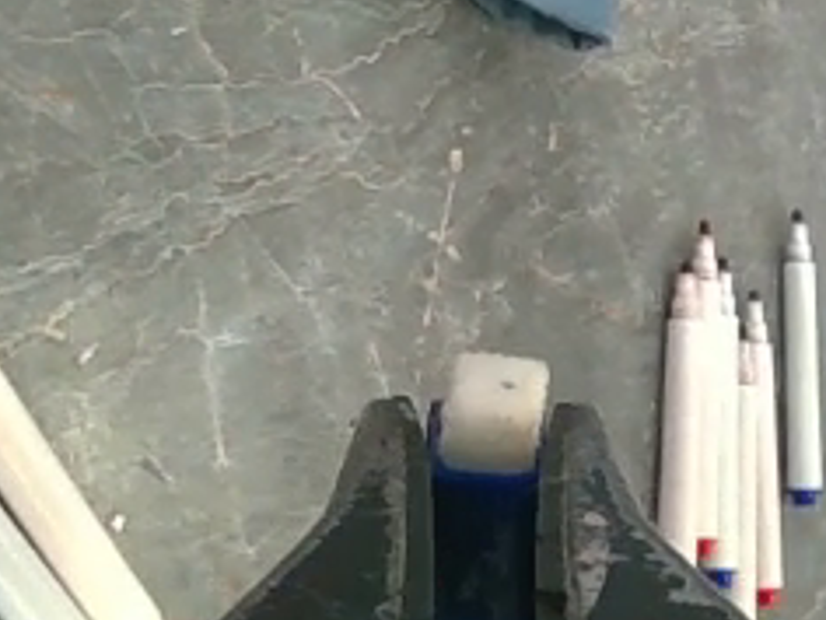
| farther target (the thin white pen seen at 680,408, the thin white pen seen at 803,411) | The thin white pen seen at 803,411. |
